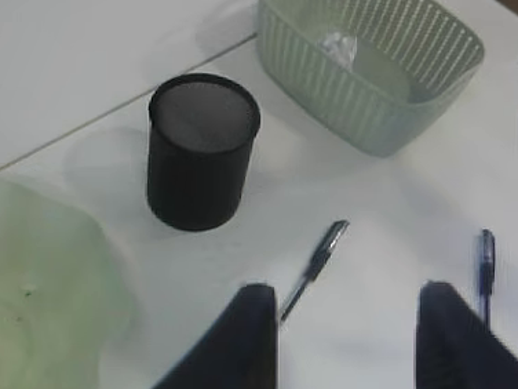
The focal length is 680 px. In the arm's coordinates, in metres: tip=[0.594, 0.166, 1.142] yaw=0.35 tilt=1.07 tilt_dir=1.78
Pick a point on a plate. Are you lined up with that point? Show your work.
Plate: pixel (33, 275)
Spot straight below the gripper: below the picture
Error right in the picture ≈ -0.135 m
Error up in the picture ≈ 0.189 m
Picture right, in the arm's axes = (cos(yaw), sin(yaw)) = (cos(0.35), sin(0.35)) = (0.939, 0.343)
Picture up, in the arm's axes = (-sin(yaw), cos(yaw)) = (-0.343, 0.939)
Move = error right × picture right + error up × picture up = -0.135 × (0.939, 0.343) + 0.189 × (-0.343, 0.939) = (-0.192, 0.131) m
New position = tip + move = (0.594, 0.166) + (-0.192, 0.131) = (0.402, 0.297) m
Length of the move = √((-0.192)² + 0.131²) = 0.232 m
Lined up (within 0.02 m)? 0.232 ≥ 0.02, so no
